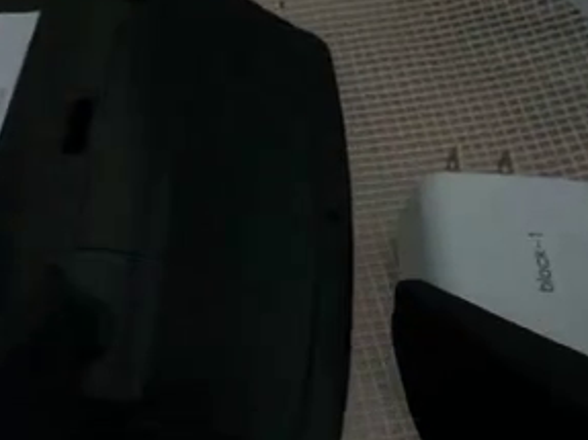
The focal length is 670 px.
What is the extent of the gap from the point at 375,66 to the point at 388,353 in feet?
0.29

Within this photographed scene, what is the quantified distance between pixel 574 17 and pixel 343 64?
0.08m

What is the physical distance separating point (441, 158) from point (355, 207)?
30mm

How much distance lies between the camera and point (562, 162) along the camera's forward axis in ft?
0.64

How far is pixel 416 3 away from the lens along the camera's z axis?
220mm

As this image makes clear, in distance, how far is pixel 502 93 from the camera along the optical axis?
0.21 metres

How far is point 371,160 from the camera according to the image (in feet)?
0.61

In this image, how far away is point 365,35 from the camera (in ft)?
0.69

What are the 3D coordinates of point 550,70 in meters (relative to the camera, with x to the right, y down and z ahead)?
(0.074, -0.045, 0.213)

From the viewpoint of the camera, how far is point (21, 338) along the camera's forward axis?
0.08m

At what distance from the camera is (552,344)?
8.6cm

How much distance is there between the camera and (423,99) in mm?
200

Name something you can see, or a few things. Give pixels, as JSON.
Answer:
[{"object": "black wallet-like case", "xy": [201, 211]}, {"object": "white charger plug", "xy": [529, 283]}]

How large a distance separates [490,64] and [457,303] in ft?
0.43

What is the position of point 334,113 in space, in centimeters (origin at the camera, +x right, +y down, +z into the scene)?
(1.0, -2.9, 18.6)
